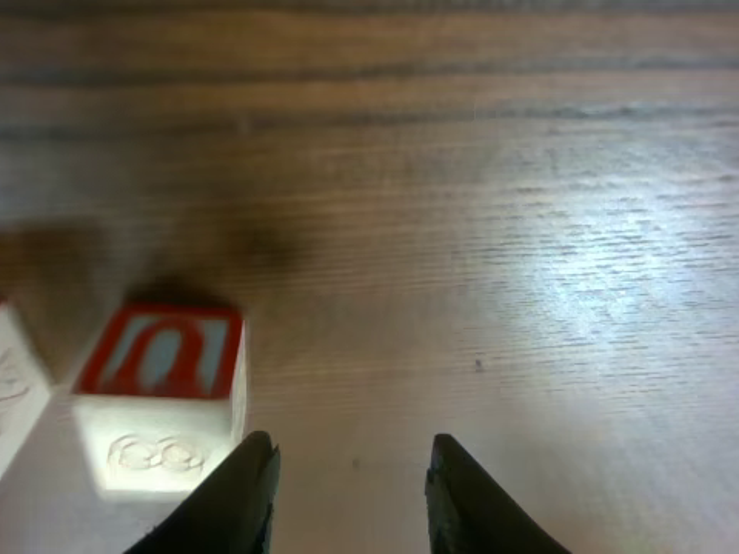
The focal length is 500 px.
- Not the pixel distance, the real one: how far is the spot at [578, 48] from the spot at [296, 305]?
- 8 cm
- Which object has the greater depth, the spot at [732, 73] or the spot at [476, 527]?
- the spot at [732, 73]
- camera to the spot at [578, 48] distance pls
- 10 cm
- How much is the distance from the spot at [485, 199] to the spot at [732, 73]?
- 5 cm
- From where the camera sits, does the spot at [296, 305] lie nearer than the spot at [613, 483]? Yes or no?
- yes
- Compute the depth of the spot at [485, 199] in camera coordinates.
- 11 cm
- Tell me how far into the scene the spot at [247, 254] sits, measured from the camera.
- 12 cm
